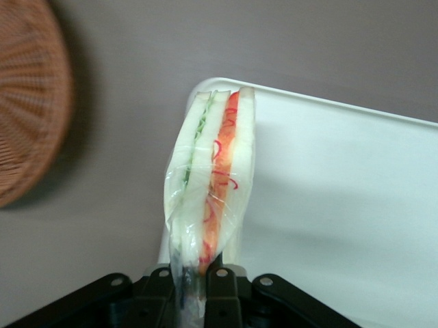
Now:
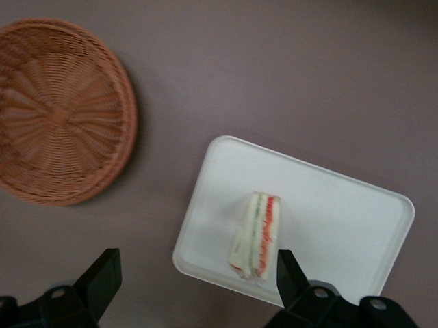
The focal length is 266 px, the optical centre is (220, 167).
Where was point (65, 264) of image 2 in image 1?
[17, 289]
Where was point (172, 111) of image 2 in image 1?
[128, 53]
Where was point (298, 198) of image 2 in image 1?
[335, 164]
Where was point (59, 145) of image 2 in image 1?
out of view
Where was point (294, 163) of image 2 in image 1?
[325, 110]
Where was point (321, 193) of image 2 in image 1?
[373, 153]
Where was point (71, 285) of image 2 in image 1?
on the gripper
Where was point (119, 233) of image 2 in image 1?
[81, 241]
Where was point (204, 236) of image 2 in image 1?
hidden
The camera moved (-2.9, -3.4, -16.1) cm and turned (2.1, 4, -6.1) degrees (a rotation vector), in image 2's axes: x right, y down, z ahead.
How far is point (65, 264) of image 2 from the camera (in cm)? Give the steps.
In image 1: (17, 289)
Lens distortion: small
Corrected for the turn = (17, 289) rotated by (-2.1, -4, 6.1) degrees = (-32, 284)
Disparity in x = -32 - 65 = -97 px
Pixels from centre = -32 - 220 = -252 px
Depth = (focal length * move right - pixels from centre * move ahead) / disparity = (266 * (-2.9) - (-252) * (-16.1)) / (-97) = (-771.4 - 4057.2) / (-97) = -4828.6 / (-97) = 49.8 cm
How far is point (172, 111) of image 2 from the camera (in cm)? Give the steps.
In image 1: (128, 53)
Lens distortion: small
Corrected for the turn = (128, 53) rotated by (-2.1, -4, 6.1) degrees = (121, 52)
Disparity in y = 52 - 111 = -59 px
Pixels from centre = 52 - 167 = -115 px
Depth = (focal length * move down - pixels from centre * move ahead) / disparity = (266 * (-3.4) - (-115) * (-16.1)) / (-59) = (-904.4 - 1851.5) / (-59) = -2755.9 / (-59) = 46.7 cm
